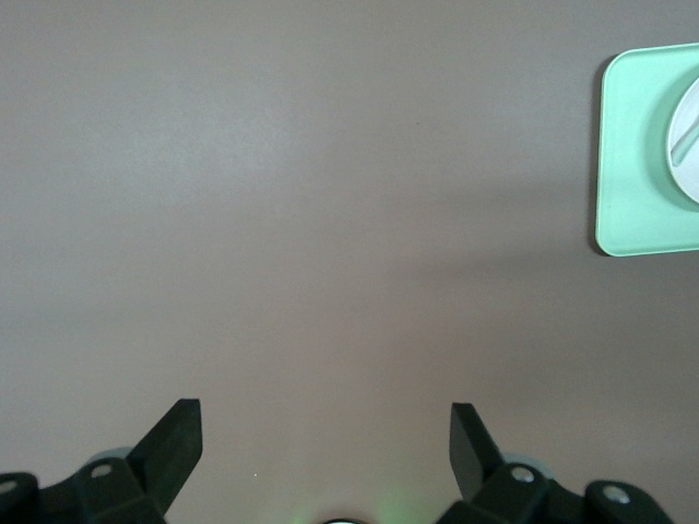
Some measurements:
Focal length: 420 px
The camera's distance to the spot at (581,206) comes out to 579 mm.
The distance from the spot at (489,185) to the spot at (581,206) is 132 mm.
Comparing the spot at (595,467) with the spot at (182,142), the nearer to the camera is the spot at (182,142).
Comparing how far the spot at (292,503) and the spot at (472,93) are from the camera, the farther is the spot at (292,503).
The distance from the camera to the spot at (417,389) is 642 mm.
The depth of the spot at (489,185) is 574 mm.
